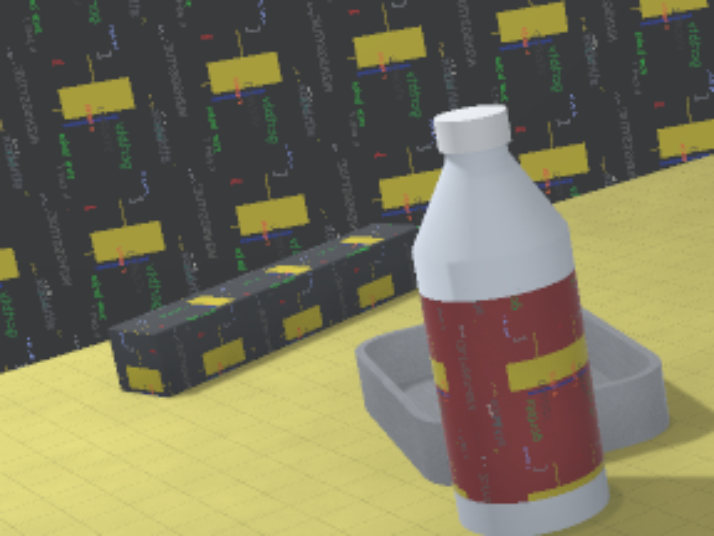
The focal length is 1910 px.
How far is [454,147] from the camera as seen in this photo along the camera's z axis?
0.763m

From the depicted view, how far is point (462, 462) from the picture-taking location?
0.789m

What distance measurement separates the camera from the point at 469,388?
77.3 centimetres

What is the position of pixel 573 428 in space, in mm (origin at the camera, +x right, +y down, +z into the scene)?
(89, 66, 778)

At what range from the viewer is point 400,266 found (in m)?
1.187

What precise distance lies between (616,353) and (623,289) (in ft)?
0.623

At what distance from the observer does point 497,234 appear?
0.756 metres

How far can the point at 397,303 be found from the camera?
1.173 metres

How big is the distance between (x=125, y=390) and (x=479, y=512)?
1.164 feet

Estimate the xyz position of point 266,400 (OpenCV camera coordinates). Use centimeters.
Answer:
(-4.8, 7.1, 102.9)

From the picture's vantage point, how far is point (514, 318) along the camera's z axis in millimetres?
759

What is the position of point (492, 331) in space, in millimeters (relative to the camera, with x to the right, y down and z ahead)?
(54, 25, 761)

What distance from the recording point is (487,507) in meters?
0.786

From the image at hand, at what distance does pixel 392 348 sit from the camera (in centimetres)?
100.1
